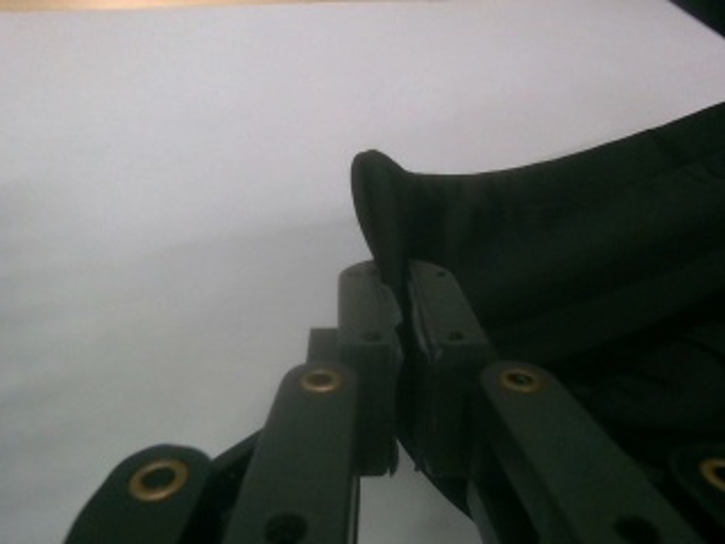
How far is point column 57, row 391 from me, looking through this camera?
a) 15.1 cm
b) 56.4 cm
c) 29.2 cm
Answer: a)
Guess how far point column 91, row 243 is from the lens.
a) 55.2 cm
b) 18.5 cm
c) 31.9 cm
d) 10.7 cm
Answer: b)
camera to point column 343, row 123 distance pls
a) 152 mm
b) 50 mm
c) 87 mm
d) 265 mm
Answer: d)
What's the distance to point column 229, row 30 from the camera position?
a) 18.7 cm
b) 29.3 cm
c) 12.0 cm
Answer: b)
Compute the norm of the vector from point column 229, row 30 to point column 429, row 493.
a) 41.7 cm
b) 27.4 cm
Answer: b)
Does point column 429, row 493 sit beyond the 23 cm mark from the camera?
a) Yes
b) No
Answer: b)
